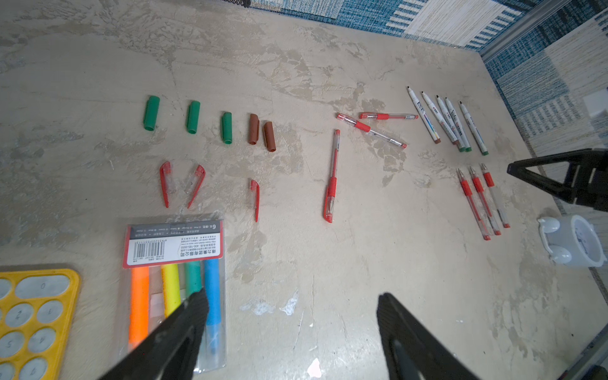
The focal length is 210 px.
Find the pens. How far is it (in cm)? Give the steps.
Pixel: (472, 128)
Edges: (460, 101), (486, 154)
Span in pixels = √((486 − 460)² + (154 − 101)²) = 59 px
Physical span ≈ 13.4 cm
Distance = focal length × physical span / span in pixels = 210 × 13.4 / 59 = 47.7 cm
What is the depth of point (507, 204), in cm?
45.9
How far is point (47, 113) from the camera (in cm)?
23.4
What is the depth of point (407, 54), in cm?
50.9
